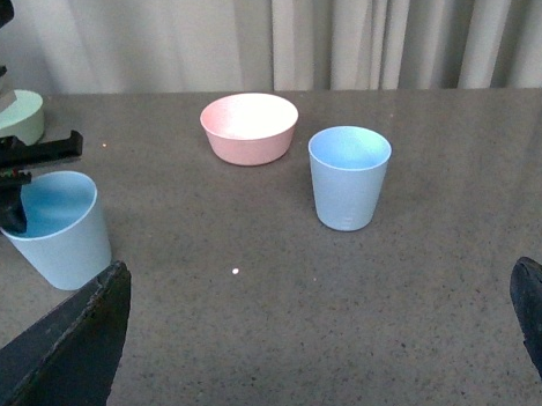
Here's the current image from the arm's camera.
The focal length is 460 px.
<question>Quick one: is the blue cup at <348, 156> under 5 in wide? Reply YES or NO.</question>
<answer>YES.</answer>
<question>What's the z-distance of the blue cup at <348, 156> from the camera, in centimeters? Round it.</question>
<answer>47 cm.</answer>
